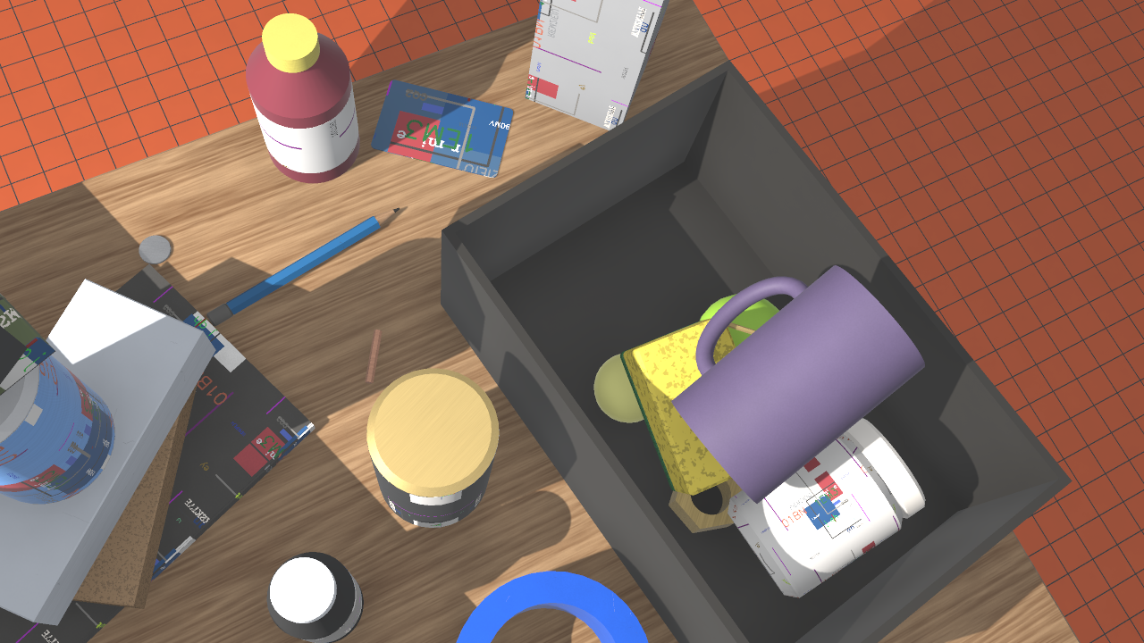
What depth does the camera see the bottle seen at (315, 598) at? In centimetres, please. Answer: 50.7
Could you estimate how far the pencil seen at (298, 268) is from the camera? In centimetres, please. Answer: 66.9
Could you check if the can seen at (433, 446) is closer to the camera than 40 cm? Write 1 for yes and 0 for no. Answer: 0
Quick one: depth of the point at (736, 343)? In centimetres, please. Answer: 63.3
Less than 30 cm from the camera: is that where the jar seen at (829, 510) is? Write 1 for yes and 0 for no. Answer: 0
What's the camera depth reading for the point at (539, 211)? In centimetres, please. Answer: 62.8
